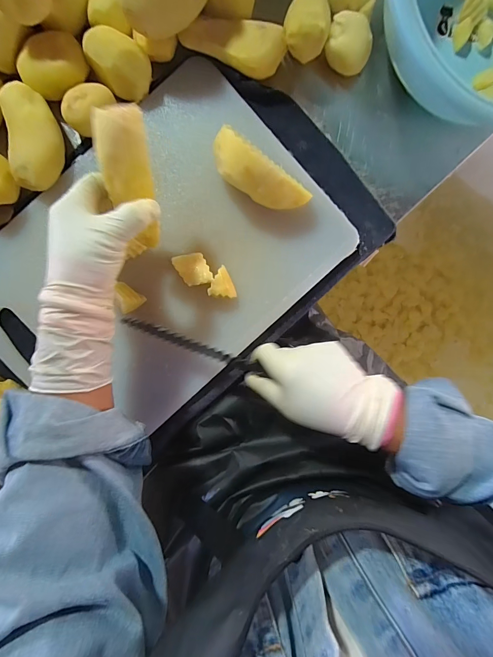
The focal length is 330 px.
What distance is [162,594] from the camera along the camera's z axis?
270 mm

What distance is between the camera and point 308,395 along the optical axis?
288 millimetres

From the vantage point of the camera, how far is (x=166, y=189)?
36.8 centimetres

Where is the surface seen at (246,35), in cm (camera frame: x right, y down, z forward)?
(0.0, -30.1, 34.1)

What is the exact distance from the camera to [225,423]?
400mm

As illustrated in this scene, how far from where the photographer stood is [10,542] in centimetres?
22.0

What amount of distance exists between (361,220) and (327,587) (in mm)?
349

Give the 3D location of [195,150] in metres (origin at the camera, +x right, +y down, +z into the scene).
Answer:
(-0.057, -0.198, 0.369)

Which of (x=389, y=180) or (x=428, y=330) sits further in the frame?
(x=428, y=330)

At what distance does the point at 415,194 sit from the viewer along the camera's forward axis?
0.390m

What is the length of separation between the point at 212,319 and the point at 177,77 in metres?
0.266

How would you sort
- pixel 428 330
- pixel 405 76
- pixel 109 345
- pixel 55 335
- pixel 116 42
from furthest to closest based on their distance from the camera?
pixel 428 330 → pixel 405 76 → pixel 116 42 → pixel 109 345 → pixel 55 335

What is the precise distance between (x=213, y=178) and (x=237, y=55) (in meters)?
0.122

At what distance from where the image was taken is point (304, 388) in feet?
0.944

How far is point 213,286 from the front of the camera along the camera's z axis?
1.147ft

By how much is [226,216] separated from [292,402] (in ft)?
0.712

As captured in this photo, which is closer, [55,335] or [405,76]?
[55,335]

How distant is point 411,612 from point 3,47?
1.779 feet

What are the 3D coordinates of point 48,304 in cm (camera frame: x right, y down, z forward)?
(-15.1, -1.8, 25.5)

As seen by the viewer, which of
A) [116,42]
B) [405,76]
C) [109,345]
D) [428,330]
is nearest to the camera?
[109,345]

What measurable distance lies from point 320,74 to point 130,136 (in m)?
0.257

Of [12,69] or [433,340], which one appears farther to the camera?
[433,340]

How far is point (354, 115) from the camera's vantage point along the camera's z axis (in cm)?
38.4
